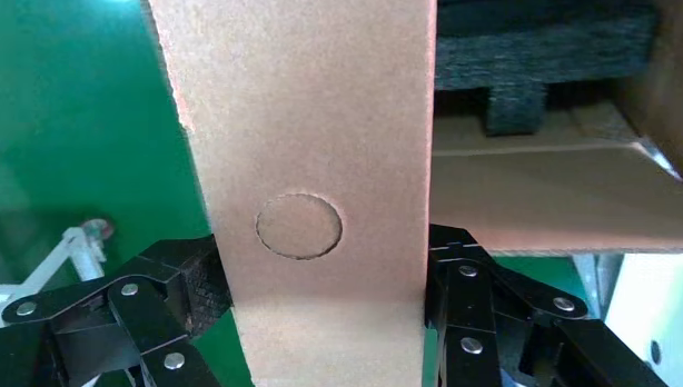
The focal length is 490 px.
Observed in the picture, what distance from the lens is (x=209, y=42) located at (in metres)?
0.100

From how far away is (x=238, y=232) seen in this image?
124mm

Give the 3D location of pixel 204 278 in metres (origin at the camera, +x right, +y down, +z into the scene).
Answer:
(-0.038, 0.023, 0.129)

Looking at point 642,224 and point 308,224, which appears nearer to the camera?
point 308,224

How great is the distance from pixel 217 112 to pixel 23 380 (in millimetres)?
66

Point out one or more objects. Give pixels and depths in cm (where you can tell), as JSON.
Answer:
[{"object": "foam", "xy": [543, 38]}, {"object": "small box", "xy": [309, 149], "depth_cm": 11.3}]

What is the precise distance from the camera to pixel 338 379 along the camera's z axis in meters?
0.152

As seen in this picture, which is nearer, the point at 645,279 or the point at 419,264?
the point at 419,264

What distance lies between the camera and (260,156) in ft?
0.372

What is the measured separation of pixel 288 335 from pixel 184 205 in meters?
0.939

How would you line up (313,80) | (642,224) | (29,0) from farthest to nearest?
(29,0) > (642,224) > (313,80)

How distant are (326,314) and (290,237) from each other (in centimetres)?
2.8

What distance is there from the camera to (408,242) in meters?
0.126

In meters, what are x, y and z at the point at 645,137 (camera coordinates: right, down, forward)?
(0.223, -0.041, 0.381)

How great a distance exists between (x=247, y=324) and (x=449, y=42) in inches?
11.82

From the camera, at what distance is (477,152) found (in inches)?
15.29

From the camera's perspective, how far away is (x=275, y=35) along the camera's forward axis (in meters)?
0.100

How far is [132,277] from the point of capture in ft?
0.381
